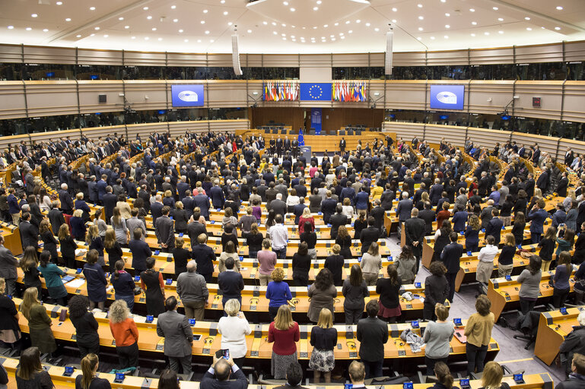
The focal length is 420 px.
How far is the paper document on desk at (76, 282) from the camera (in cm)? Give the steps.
Edge pixels: (68, 287), (82, 278)
Actual size ≈ 34.8 cm
Apparent size = √((82 - 68)² + (287 - 278)²) = 17 px
Distance from the camera = focal length × actual size / apparent size = 420 × 34.8 / 17 = 859.8 cm
